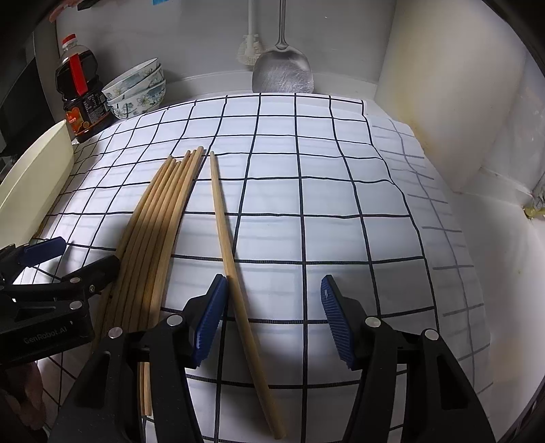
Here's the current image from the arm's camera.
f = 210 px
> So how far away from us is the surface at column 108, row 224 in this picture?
151 millimeters
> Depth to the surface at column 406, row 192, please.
171 millimeters
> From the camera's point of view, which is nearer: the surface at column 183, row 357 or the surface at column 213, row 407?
the surface at column 183, row 357
